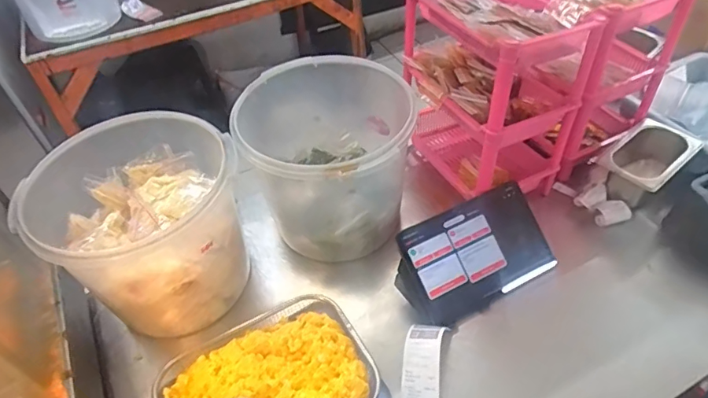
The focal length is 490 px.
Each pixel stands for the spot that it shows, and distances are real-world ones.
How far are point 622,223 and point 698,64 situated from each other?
0.435 meters

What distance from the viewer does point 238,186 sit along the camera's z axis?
96.4 centimetres

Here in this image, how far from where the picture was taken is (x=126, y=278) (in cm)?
67.0

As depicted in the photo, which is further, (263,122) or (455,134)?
(455,134)

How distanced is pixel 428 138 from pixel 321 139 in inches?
9.69

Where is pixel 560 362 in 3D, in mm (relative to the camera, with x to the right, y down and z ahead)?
(301, 238, 719)

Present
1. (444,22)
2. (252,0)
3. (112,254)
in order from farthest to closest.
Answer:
(252,0)
(444,22)
(112,254)

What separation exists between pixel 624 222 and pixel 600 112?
0.244 m

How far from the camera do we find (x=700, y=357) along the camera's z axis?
0.707 metres

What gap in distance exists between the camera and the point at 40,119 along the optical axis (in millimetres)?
1783

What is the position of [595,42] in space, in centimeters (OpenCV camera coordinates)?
(36.4, -23.7, 74.4)

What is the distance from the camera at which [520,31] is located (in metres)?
0.749

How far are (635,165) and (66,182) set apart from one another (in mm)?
1001

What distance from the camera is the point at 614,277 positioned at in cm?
83.6

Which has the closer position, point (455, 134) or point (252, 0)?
point (455, 134)

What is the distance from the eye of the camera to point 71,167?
30.26 inches

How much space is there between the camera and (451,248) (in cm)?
81.1

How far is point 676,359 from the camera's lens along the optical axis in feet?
2.325

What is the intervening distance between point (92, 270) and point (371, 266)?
0.463 metres

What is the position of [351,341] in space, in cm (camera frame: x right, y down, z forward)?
(-0.4, 21.4, 73.9)

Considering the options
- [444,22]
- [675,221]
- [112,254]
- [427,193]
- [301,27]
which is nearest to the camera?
[112,254]

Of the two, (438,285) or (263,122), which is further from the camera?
(263,122)

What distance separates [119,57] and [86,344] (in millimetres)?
1224
